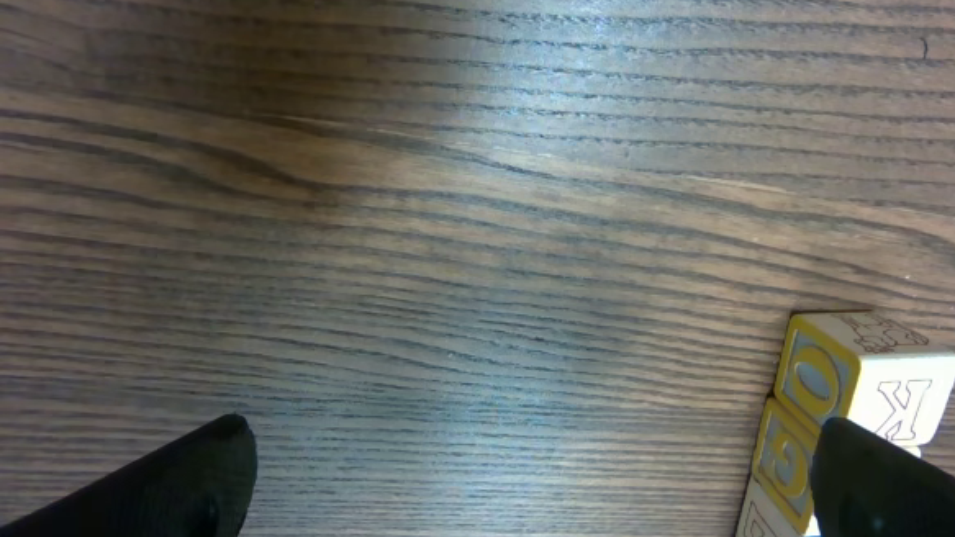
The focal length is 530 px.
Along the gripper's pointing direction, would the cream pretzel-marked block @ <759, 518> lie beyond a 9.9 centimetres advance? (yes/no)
No.

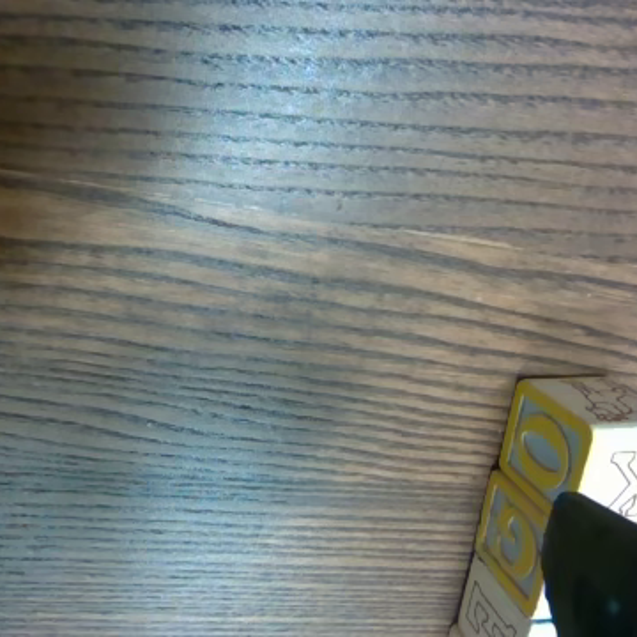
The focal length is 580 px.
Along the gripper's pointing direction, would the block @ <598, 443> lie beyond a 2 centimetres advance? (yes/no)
Yes.

